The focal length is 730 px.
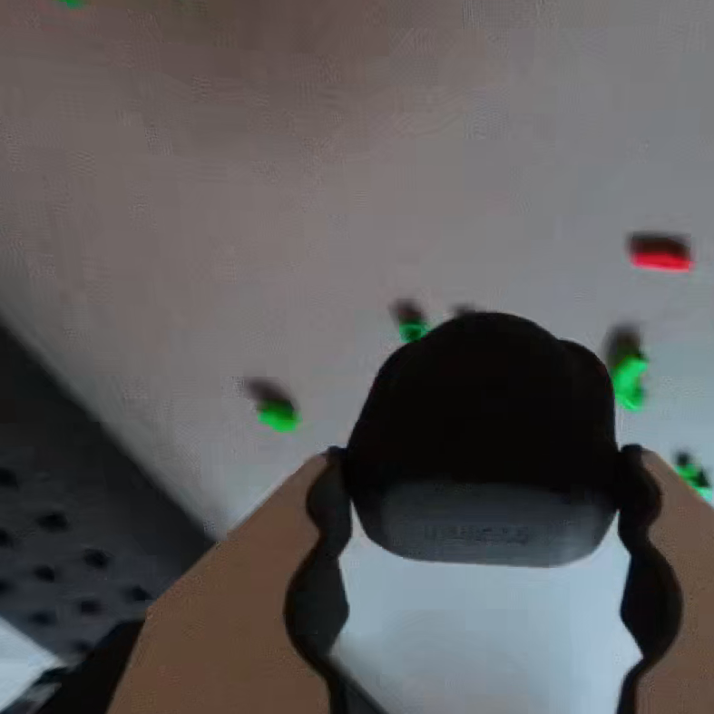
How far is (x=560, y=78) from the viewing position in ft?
0.575

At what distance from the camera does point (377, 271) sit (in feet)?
0.694

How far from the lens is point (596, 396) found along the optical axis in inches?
5.21

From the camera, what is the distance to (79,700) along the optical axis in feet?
0.265

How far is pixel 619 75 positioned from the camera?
172 millimetres

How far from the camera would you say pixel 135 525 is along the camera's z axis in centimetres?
26.6

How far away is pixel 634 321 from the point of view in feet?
0.664

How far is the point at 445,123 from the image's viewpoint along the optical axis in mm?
186

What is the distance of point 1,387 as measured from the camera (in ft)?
0.791
